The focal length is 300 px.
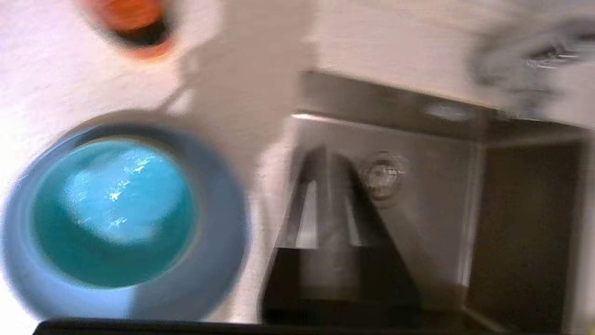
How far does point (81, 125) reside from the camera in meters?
0.272

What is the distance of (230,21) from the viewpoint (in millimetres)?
313

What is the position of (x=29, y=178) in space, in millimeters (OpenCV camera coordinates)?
(-220, 5, 248)

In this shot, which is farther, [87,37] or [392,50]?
[392,50]

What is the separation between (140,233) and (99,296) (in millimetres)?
66

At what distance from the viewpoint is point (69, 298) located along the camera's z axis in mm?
272

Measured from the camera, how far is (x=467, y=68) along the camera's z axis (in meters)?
0.402

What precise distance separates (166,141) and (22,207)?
124 mm

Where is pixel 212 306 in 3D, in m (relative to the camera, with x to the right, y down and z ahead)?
(-0.087, 0.136, 0.308)

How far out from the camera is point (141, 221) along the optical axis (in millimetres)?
290

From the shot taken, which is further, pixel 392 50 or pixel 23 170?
pixel 392 50

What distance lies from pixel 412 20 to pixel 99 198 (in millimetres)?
398

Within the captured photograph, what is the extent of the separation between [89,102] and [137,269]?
0.527ft

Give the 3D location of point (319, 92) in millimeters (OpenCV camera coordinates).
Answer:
(24, -90, 344)

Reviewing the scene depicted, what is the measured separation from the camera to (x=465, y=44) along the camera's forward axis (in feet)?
1.304

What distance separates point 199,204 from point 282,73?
163mm

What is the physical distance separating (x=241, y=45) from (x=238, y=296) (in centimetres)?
26.3

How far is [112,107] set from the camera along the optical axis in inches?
11.06

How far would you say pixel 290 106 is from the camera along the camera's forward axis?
33.4cm

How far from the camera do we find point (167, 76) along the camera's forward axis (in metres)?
0.297

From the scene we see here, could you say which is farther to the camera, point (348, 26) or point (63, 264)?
point (348, 26)
